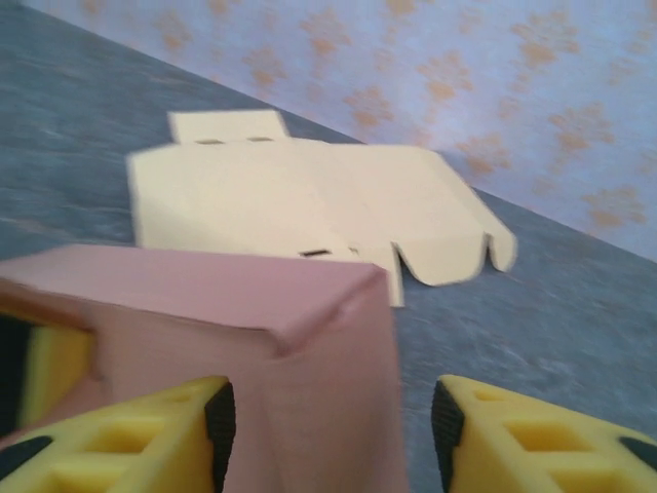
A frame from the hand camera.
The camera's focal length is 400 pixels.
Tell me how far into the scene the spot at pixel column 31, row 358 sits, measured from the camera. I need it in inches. approx. 5.5 in
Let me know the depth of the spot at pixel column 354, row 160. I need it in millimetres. approx. 385 mm
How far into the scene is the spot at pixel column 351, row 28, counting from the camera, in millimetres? approx. 431 mm
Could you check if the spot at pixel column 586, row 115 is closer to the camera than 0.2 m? no
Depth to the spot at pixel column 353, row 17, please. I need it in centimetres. approx. 42.5 cm
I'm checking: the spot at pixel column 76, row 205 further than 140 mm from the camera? yes
